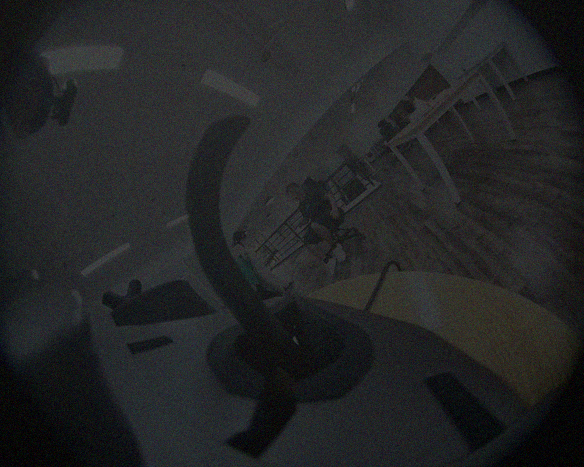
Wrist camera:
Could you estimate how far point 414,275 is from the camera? approximately 0.5 feet
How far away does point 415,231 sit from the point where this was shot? approximately 3.5 feet
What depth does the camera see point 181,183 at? approximately 10.2 feet
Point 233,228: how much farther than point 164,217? approximately 6.3 feet
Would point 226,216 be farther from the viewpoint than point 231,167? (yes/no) yes
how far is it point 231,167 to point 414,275 approximately 15.5 feet
